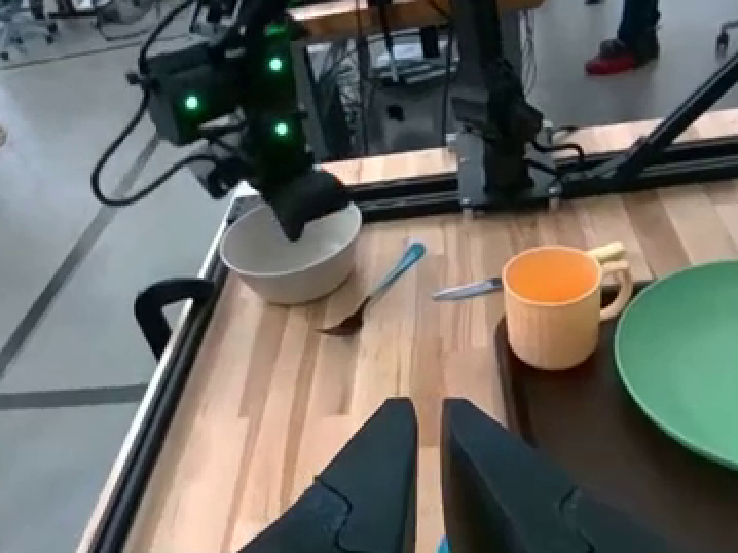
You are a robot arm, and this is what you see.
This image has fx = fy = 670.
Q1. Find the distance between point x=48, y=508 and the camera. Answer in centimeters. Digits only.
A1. 171.9

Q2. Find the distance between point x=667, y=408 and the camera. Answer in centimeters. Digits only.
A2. 55.7

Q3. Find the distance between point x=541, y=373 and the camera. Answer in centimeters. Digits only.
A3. 62.7

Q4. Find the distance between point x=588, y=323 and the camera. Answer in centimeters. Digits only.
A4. 59.2

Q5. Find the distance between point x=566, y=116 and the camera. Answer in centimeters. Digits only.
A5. 283.6

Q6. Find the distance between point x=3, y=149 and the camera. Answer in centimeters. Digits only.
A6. 389.4

